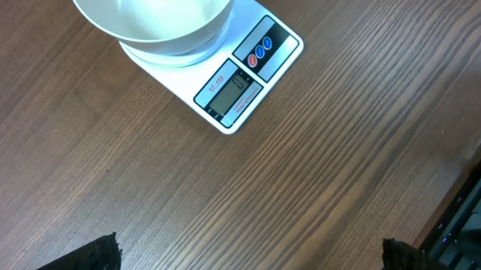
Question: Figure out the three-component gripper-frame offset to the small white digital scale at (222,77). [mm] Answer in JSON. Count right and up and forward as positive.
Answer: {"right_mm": -40, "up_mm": 5, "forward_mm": 268}

